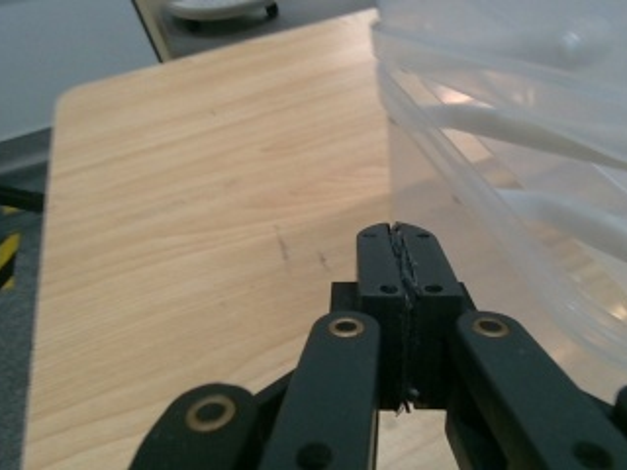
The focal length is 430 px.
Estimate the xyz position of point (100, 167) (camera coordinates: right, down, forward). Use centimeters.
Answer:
(-16.6, -5.3, 34.7)

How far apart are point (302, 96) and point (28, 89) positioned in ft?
4.07

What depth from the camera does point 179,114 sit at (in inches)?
15.01

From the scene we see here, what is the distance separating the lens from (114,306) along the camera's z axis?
0.26 metres

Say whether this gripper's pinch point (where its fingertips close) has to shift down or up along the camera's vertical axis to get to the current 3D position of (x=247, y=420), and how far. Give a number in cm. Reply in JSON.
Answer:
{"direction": "down", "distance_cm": 1.7}

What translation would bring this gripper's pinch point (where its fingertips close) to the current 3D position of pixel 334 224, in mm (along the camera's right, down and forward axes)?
(-5, -14, 165)

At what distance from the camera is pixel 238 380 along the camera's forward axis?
0.722 feet

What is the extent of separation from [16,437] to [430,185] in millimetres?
962

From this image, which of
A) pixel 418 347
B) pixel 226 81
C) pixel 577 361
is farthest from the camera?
pixel 226 81

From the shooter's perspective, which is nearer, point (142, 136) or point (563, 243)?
point (563, 243)

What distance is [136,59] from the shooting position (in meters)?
1.31

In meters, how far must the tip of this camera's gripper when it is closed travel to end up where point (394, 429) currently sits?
0.12

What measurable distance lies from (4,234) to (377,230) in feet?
4.50

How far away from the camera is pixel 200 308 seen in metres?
0.25

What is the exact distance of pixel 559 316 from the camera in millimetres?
211

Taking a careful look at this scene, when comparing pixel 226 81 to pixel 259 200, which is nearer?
pixel 259 200

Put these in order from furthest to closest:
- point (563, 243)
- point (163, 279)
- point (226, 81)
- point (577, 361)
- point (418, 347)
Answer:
point (226, 81) → point (163, 279) → point (563, 243) → point (577, 361) → point (418, 347)

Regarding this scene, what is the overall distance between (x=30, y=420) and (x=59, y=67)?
1317 millimetres

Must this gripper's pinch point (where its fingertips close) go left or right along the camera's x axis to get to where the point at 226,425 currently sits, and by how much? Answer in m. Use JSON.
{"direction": "left", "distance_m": 0.030}

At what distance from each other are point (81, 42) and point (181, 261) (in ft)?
4.06

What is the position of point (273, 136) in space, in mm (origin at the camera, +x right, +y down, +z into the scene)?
(-32, -79, 345)

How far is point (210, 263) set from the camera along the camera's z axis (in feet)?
0.89

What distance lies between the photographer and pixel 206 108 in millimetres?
382

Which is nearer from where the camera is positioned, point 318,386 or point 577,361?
point 318,386

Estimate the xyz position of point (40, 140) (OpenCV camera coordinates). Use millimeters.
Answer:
(-845, -295, 1382)

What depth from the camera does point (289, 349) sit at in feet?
0.74
